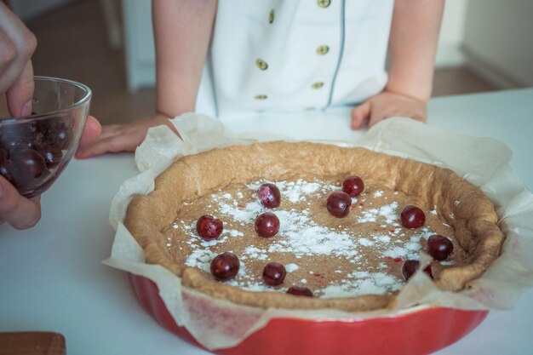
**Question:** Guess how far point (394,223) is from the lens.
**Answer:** Roughly 72.3 cm from the viewpoint.

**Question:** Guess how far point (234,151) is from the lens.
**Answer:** Roughly 79.6 cm from the viewpoint.

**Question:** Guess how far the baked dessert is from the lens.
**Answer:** Roughly 72.1 cm from the viewpoint.

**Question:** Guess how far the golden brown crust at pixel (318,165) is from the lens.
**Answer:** Roughly 80.6 cm from the viewpoint.

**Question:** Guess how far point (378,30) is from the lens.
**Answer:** Roughly 100.5 cm from the viewpoint.

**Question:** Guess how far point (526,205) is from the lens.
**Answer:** Roughly 69.2 cm from the viewpoint.

